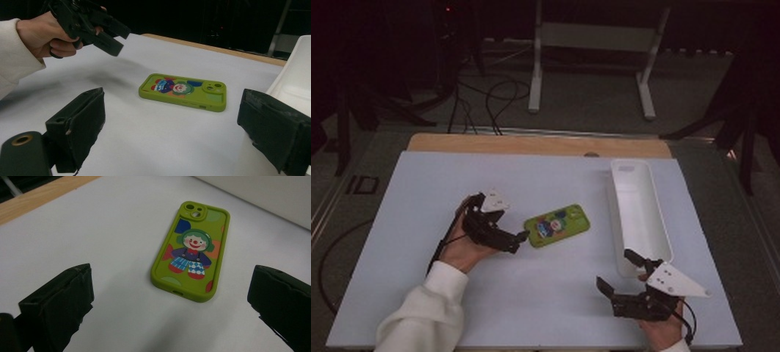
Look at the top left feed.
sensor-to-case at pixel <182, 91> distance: 28.3 centimetres
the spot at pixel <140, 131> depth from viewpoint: 22.5 centimetres
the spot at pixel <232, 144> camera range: 19.8 centimetres
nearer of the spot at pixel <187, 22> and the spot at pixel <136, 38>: the spot at pixel <136, 38>
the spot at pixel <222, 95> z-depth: 26.6 centimetres
